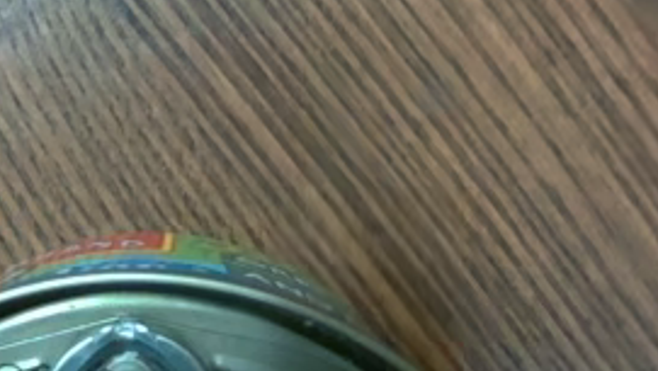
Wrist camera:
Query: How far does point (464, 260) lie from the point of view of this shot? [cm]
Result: 10.5 cm.
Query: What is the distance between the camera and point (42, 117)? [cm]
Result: 9.5 cm.
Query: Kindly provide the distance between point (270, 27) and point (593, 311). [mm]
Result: 54 mm.
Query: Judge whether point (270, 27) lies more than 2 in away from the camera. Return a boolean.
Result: True
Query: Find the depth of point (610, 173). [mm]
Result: 107 mm.
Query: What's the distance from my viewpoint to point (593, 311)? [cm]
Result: 10.8 cm.
